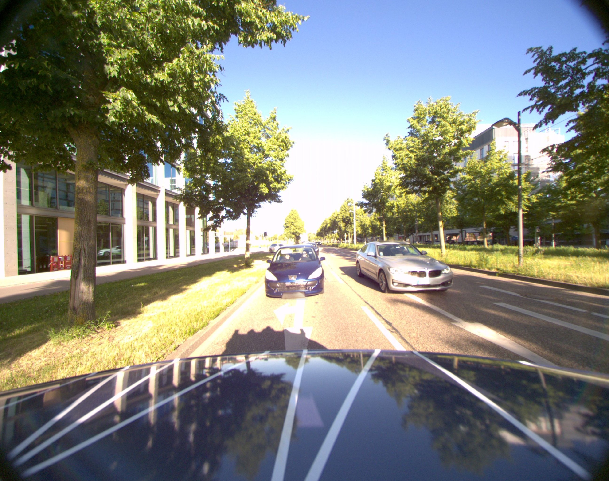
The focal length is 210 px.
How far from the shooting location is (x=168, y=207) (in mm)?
25510

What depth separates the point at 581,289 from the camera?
5.90 m

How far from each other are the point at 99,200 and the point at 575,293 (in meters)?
26.9

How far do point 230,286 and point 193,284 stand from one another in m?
2.02

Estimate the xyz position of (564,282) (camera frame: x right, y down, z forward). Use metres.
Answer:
(7.80, 1.18, 6.43)

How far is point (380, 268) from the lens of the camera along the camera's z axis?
6442mm

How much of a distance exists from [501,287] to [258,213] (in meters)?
14.8

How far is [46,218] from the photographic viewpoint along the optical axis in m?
13.5

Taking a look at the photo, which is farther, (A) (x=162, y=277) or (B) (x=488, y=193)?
(B) (x=488, y=193)

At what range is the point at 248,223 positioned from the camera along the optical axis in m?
13.8

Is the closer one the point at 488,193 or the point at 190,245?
the point at 488,193

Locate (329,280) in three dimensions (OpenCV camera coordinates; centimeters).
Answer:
(103, 160, 918)

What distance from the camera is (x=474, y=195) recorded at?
2290 centimetres

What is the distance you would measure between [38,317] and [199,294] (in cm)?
344

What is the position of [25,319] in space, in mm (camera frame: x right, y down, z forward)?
(-6542, 1783, 4987)

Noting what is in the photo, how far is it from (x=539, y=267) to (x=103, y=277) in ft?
64.7

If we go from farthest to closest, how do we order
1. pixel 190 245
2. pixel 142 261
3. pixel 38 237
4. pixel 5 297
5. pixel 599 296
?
pixel 190 245, pixel 142 261, pixel 38 237, pixel 5 297, pixel 599 296

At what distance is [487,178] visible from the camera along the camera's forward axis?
2327cm

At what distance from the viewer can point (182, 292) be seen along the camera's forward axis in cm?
736

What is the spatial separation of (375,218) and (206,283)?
50068 mm

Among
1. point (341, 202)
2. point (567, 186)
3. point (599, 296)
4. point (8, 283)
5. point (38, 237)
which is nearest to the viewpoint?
point (599, 296)

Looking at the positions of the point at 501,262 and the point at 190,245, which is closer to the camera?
the point at 501,262

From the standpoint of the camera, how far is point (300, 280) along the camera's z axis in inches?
225
